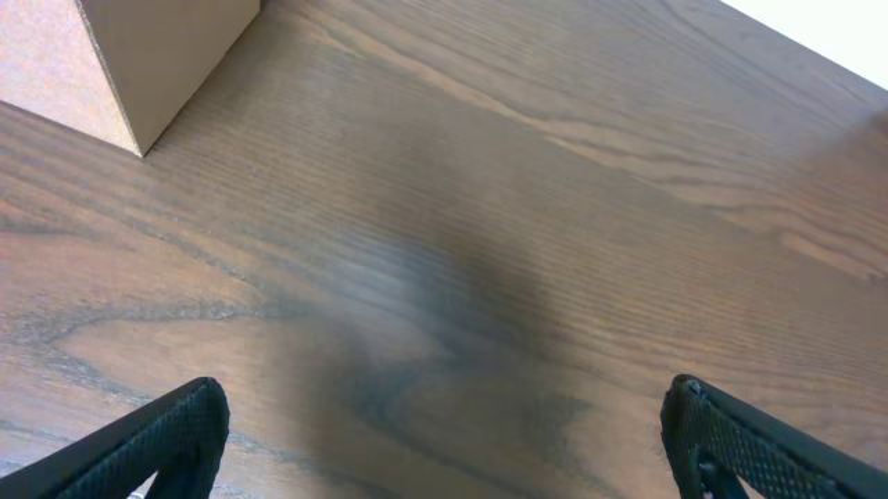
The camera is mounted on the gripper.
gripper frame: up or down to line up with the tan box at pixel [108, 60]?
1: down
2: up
2
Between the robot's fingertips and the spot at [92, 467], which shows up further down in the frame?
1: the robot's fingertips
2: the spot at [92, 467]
2
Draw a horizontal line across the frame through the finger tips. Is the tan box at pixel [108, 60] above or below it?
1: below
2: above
2
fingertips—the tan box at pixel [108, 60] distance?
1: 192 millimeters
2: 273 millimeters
1
